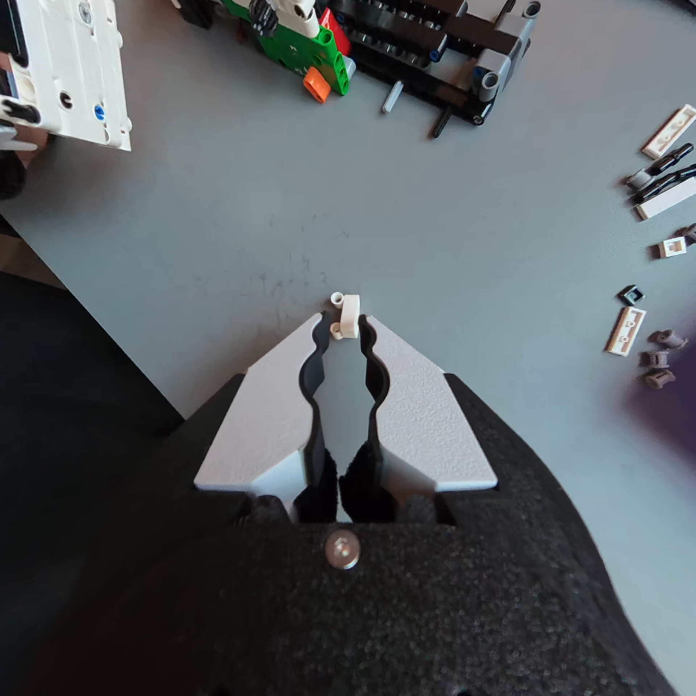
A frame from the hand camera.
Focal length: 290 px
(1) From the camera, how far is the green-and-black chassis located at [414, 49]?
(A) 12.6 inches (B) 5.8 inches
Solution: B
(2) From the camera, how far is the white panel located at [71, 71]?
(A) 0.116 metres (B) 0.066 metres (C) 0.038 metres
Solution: A
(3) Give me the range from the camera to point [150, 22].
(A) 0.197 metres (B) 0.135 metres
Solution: A
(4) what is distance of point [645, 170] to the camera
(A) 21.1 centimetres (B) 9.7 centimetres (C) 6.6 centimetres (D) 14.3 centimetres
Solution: D
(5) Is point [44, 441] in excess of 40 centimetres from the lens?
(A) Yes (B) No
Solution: B
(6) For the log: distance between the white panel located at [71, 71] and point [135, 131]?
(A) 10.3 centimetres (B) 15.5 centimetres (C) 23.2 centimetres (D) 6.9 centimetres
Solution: A
